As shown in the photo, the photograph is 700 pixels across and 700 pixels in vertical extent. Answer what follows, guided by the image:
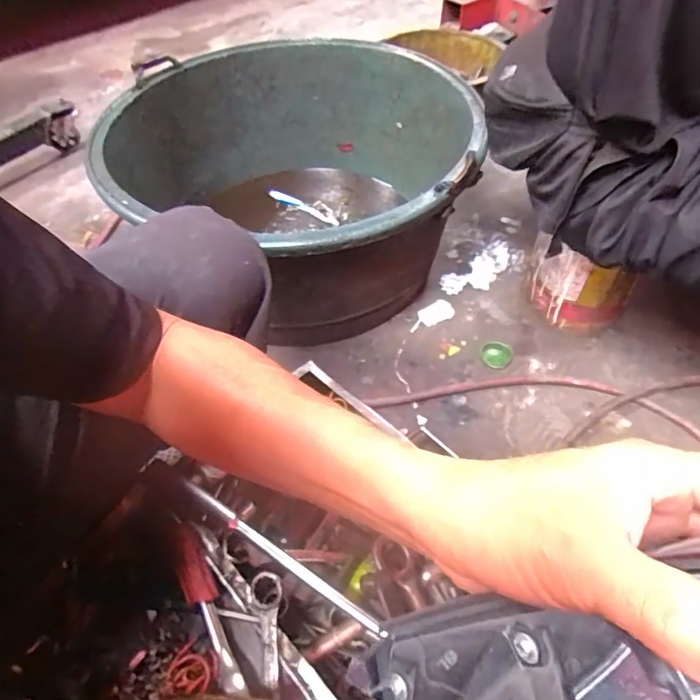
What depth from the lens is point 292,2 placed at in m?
1.693

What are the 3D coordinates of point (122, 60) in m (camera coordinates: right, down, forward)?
(-0.716, -0.912, 1.606)

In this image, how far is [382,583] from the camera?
523 millimetres

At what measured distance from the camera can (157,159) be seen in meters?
0.900

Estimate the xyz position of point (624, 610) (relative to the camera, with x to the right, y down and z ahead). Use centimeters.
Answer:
(8.2, 7.8, 15.3)

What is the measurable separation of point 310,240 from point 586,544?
18.64 inches

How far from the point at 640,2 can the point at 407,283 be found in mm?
427

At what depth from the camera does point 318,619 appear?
0.552m

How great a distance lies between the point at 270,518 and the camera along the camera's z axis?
0.608 m

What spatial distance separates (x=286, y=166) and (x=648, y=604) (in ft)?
3.422

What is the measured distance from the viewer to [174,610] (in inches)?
19.95

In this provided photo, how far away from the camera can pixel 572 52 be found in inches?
19.56

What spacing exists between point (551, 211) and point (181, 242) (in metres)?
0.397

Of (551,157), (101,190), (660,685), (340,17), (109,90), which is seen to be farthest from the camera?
(340,17)

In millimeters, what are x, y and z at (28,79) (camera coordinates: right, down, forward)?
(-944, -794, 1494)

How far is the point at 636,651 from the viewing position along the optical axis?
0.159m

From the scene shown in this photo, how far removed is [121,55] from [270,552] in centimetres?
170.9

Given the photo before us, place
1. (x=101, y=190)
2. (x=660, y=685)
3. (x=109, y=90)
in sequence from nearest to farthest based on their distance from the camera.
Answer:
(x=660, y=685), (x=101, y=190), (x=109, y=90)

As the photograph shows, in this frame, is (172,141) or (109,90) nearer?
(172,141)

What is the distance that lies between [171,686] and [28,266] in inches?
13.94

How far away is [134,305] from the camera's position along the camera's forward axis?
335 millimetres

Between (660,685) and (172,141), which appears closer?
(660,685)
